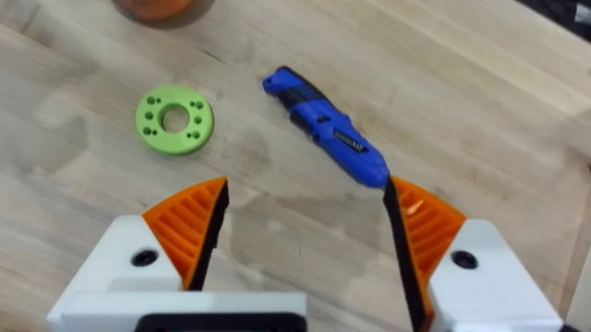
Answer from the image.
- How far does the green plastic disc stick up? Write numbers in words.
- Two centimetres
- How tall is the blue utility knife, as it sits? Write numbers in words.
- Four centimetres
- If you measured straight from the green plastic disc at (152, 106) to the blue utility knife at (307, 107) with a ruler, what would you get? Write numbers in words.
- Nineteen centimetres
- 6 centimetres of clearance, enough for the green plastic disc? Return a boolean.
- False
